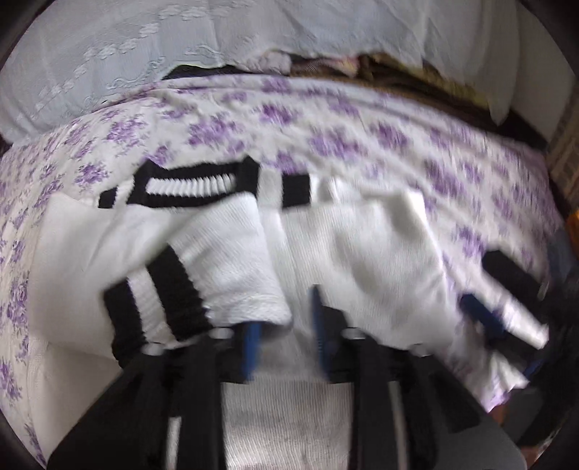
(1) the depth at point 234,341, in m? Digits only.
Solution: 0.083
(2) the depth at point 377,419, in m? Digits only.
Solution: 0.041
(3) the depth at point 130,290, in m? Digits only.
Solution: 0.114
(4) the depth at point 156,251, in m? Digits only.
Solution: 0.146
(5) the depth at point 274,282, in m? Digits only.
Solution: 0.127
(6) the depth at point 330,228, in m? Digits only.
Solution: 0.173
